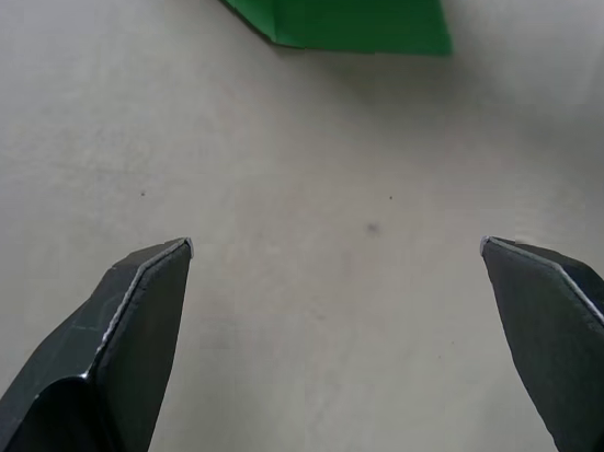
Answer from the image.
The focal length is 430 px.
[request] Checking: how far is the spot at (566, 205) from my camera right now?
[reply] 0.19 m
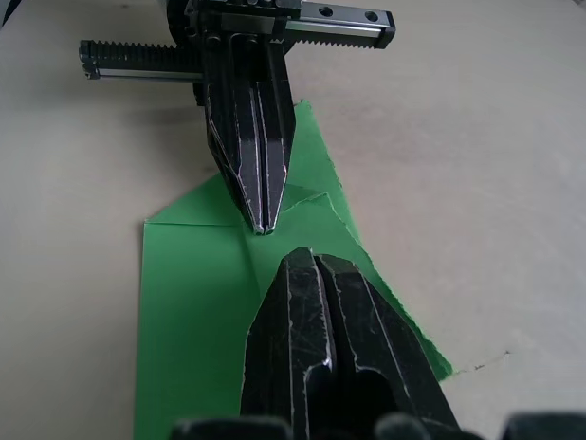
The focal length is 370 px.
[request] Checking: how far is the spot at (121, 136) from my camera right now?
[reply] 0.16 m
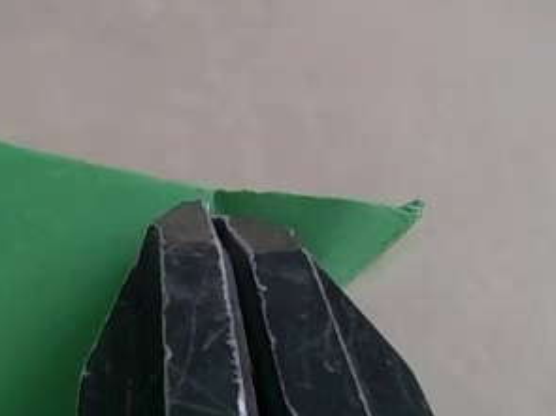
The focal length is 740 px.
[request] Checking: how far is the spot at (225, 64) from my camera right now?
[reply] 0.14 m
